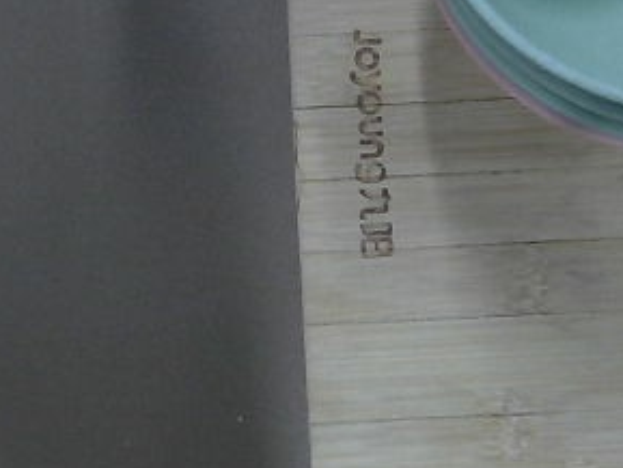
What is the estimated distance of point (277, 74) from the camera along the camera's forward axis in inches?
12.55

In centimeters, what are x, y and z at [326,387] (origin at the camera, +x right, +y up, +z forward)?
(0.5, -4.7, 31.3)

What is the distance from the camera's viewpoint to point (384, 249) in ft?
1.01

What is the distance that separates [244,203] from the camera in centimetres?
32.1

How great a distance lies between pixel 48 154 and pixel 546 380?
174 millimetres

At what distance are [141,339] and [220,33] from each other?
0.334 feet

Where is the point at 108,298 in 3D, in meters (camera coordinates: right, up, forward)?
(-0.065, -0.021, 0.326)

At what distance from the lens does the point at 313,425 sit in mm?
314

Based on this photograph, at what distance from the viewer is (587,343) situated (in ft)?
1.00

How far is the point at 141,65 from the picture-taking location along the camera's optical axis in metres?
0.32

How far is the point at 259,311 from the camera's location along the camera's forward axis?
323 millimetres

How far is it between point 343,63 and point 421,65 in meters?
0.02

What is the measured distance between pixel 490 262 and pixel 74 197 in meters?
0.14

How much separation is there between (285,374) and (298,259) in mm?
37

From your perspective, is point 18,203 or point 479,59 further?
point 18,203

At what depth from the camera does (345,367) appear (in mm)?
312

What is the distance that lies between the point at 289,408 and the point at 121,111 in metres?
0.11

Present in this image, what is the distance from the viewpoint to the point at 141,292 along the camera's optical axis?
1.067ft

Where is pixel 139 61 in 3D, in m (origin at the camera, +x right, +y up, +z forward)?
(-0.055, 0.056, 0.322)

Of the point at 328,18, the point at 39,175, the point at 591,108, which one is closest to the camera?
the point at 591,108

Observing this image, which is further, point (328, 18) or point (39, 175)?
point (39, 175)

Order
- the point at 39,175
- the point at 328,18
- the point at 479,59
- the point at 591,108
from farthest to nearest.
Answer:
the point at 39,175 > the point at 328,18 > the point at 479,59 > the point at 591,108

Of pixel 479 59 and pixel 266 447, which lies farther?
pixel 266 447
